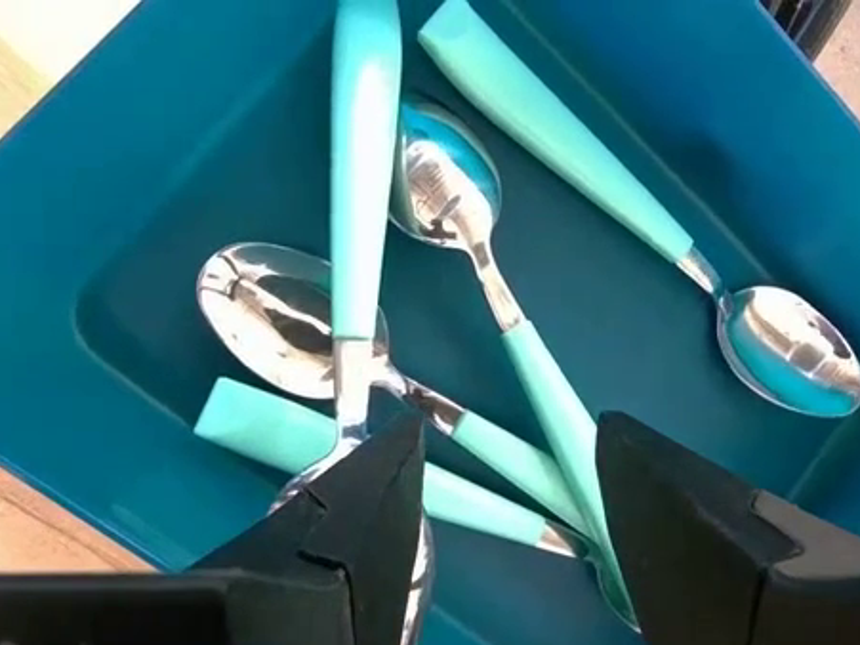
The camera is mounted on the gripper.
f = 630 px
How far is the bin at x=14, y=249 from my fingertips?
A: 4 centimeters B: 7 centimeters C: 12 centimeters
C
